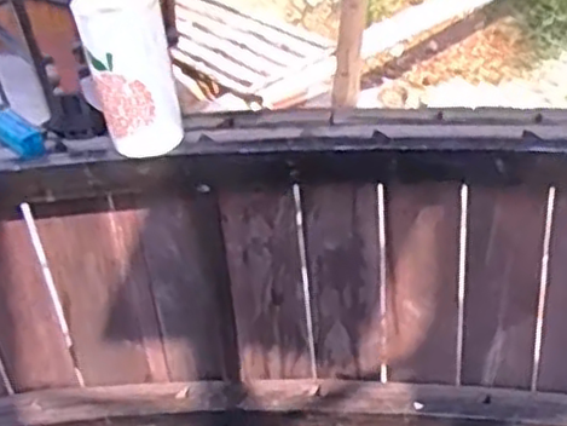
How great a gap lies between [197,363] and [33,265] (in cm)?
19.9

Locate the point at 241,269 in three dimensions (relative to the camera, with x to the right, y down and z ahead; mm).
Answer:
(-42, 58, 842)

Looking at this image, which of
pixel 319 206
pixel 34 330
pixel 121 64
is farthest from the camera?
pixel 34 330

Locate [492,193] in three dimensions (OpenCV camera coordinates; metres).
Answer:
(0.193, -0.018, 0.747)

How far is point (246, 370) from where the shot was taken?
89.3 centimetres

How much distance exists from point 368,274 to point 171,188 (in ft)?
0.691

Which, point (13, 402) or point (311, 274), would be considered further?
point (13, 402)

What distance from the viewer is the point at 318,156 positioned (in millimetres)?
726

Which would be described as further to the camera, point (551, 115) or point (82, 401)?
point (82, 401)

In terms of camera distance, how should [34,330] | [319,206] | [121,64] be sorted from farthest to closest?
[34,330] > [319,206] > [121,64]

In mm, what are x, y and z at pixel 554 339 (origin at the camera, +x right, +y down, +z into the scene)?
(272, 127, 804)

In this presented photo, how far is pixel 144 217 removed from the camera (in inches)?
32.34

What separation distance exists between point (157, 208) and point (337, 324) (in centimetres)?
21.9

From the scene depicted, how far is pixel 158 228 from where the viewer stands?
821mm

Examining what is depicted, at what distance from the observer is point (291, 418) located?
862 mm

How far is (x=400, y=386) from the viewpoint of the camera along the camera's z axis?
2.816ft

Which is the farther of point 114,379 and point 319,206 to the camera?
point 114,379

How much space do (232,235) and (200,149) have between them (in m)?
0.109

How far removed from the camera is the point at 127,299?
34.32 inches

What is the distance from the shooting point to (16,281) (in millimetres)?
863

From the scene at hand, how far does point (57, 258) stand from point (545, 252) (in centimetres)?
48.6

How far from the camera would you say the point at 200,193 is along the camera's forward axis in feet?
2.548

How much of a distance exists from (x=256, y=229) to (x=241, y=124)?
10.6 cm
